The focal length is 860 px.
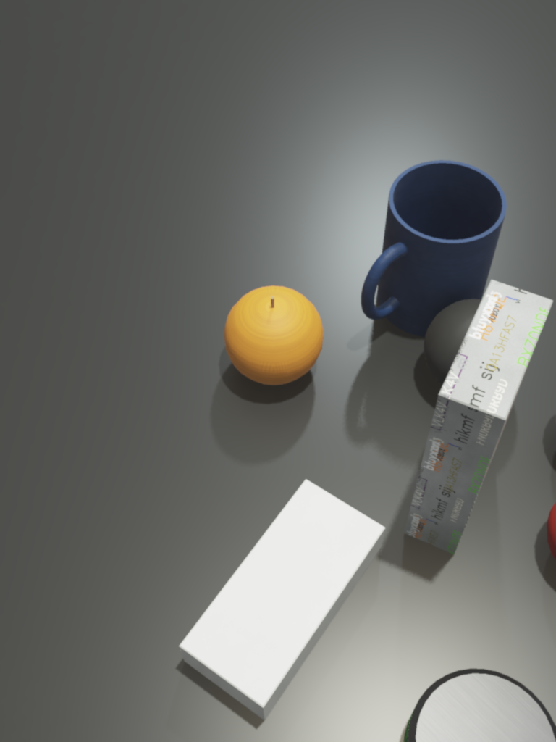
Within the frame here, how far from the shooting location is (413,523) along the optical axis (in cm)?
56.8

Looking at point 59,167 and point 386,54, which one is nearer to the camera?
point 59,167

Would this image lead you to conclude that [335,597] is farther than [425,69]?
No

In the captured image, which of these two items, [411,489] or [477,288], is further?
[477,288]

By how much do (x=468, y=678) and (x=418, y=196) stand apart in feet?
1.152

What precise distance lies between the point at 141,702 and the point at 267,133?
52.4cm

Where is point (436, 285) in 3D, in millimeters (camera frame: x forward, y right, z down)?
(629, 116, -62)

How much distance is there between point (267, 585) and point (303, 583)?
2.2cm

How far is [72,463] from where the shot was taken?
0.621 m

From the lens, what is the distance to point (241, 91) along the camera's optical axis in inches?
33.73

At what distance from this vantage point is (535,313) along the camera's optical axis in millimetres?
473

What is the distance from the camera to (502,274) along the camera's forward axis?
716 millimetres

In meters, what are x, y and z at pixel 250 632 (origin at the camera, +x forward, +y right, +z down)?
(0.517, -0.016, 0.156)

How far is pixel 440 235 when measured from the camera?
0.698 m

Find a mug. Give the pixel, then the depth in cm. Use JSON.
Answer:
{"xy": [428, 260], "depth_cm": 61.0}

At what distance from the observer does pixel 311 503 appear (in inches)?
22.24

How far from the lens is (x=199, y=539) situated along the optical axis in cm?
58.6

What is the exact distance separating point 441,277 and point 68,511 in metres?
0.311
